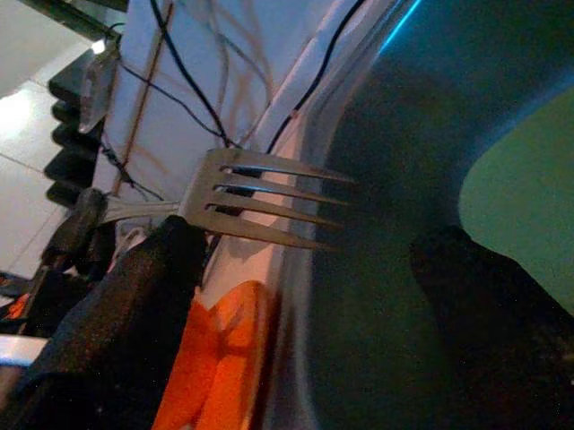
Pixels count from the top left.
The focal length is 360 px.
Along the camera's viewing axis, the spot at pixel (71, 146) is 0.650 meters out.
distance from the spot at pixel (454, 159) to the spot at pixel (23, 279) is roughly 0.354 meters
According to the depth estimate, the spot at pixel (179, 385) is 0.268 meters from the camera.
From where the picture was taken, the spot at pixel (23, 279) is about 0.183 meters away.
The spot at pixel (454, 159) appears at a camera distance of 0.348 meters.
